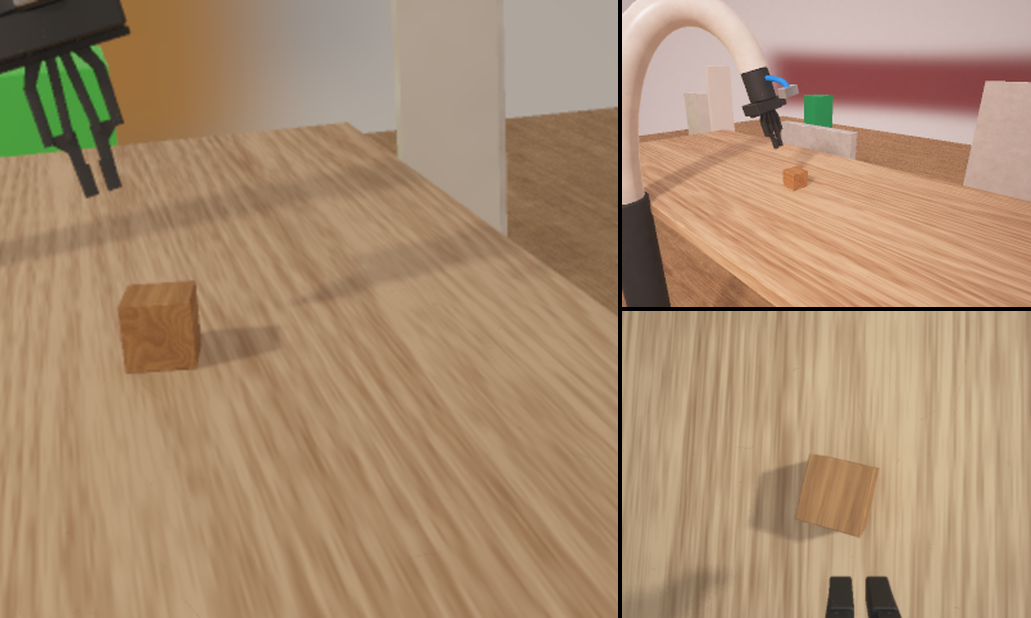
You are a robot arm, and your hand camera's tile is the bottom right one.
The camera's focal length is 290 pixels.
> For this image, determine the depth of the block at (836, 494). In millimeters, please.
212 mm
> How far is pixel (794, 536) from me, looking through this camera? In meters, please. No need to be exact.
0.27 m
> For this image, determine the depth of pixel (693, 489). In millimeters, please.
298 mm
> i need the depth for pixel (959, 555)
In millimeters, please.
239 mm
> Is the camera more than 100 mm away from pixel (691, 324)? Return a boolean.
true
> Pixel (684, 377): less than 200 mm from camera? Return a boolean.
false
